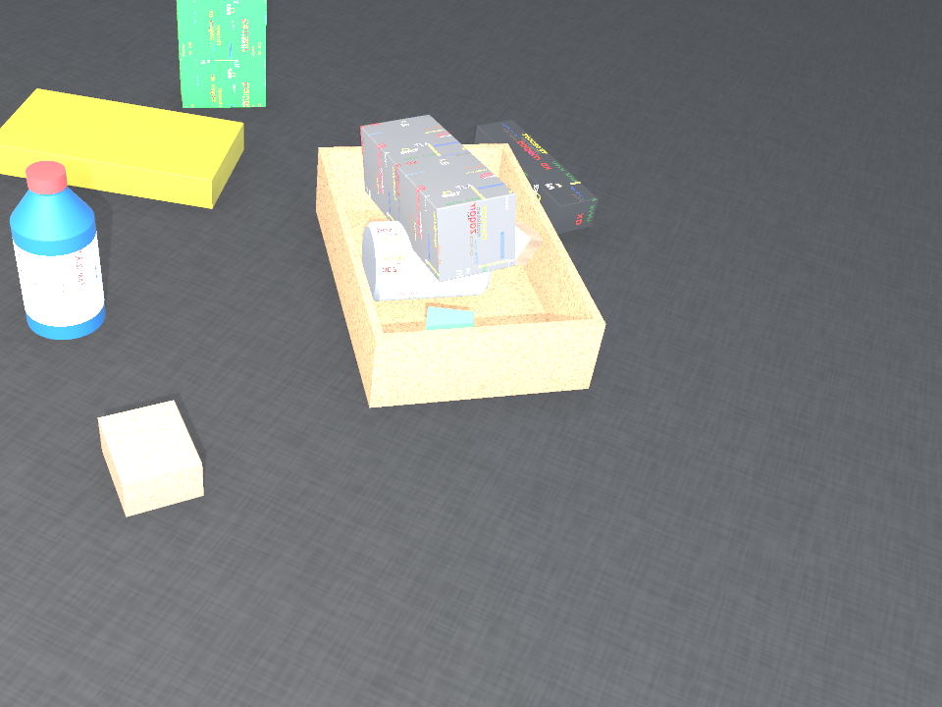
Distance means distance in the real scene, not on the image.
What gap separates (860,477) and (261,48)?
79.1 cm

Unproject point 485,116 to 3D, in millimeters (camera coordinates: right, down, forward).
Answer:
(18, -292, 1334)

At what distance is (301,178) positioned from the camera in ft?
3.852

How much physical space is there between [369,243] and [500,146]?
21.5 centimetres

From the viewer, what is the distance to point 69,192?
0.875m

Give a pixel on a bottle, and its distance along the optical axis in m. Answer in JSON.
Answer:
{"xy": [57, 256], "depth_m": 0.876}

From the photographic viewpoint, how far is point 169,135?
44.90 inches

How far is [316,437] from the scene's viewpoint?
88.2cm

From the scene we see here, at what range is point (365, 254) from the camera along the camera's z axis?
1.020 m

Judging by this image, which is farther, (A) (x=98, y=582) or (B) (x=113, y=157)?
(B) (x=113, y=157)

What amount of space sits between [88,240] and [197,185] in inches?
8.57

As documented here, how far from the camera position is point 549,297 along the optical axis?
103.0 cm

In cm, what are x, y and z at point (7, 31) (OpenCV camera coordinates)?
(-57.5, -39.8, 134.0)

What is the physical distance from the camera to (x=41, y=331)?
92.8 cm

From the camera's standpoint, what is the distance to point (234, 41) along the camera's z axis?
1.217m

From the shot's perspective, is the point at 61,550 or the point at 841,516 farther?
the point at 841,516

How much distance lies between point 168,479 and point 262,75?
2.037 feet

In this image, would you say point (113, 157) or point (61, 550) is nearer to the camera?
point (61, 550)
